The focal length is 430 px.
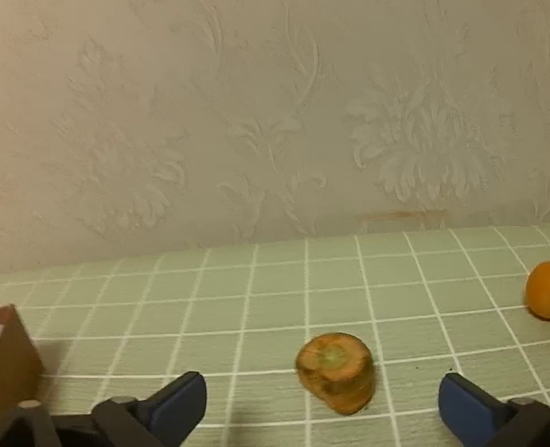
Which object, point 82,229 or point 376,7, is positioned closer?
point 376,7

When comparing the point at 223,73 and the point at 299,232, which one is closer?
the point at 223,73

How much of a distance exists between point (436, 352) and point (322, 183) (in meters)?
0.181

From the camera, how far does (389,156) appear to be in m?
0.336

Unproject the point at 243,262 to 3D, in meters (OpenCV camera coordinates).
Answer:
(-0.023, 0.028, 0.313)

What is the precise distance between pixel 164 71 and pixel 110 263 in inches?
6.36

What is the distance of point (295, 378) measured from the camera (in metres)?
0.203

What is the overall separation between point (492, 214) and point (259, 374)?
259mm

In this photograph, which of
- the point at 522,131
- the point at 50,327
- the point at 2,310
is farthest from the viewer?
the point at 522,131

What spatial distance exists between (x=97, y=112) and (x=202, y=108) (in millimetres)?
93

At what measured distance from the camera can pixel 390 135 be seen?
0.329 meters

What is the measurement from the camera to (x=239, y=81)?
12.59 inches

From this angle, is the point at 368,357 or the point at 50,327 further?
the point at 50,327

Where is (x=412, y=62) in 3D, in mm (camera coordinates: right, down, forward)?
(102, -128, 304)

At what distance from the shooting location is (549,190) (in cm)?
33.1

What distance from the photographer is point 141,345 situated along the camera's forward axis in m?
0.243

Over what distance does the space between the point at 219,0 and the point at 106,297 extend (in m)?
0.235

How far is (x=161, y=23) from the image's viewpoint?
0.996ft

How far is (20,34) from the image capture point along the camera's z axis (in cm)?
30.5

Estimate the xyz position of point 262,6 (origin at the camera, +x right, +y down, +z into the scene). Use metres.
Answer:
(-0.013, -0.165, 0.296)

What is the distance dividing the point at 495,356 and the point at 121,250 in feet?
1.063

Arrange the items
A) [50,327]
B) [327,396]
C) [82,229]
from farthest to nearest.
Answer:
[82,229] > [50,327] > [327,396]

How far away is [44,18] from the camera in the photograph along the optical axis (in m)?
0.301
